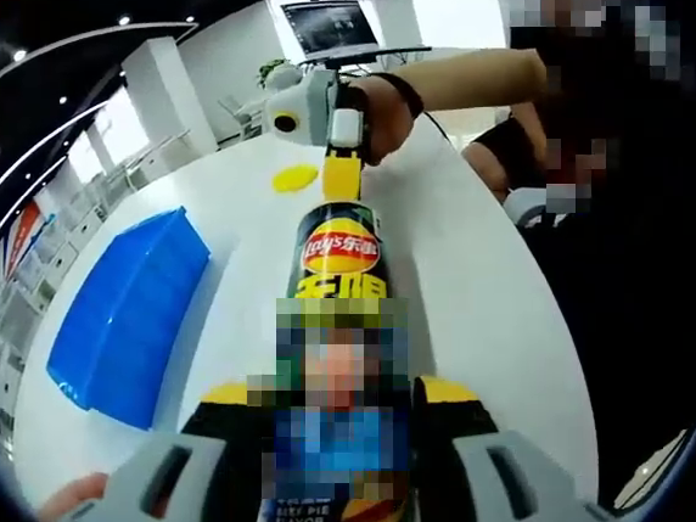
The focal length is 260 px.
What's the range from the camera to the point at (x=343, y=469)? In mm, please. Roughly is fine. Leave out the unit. 65
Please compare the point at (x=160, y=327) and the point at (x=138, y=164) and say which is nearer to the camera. point at (x=160, y=327)
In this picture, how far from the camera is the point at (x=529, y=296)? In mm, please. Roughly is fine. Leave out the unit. 157
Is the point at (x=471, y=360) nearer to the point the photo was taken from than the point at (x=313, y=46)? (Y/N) Y
